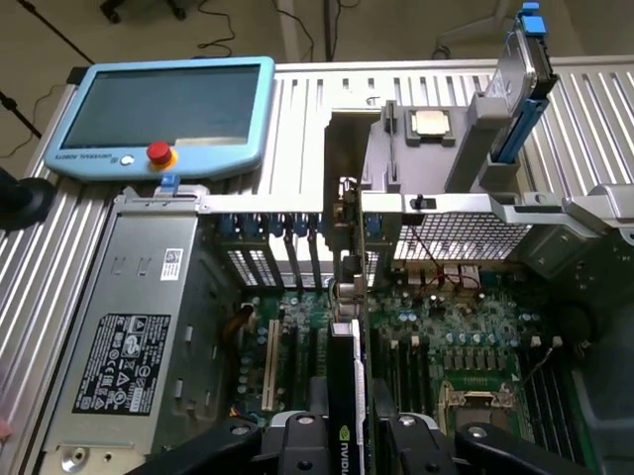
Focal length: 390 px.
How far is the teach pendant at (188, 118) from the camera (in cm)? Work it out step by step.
Actual span ≈ 30.5 cm
Edge pixels: (61, 121), (268, 117)
Span in the image = √((268 − 61)² + (121 − 117)²) = 207 px
Distance from the camera = focal length × actual span / span in the image = 390 × 30.5 / 207 = 57.5 cm
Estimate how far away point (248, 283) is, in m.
0.417
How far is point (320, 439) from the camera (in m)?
0.090
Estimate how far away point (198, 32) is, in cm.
208.5
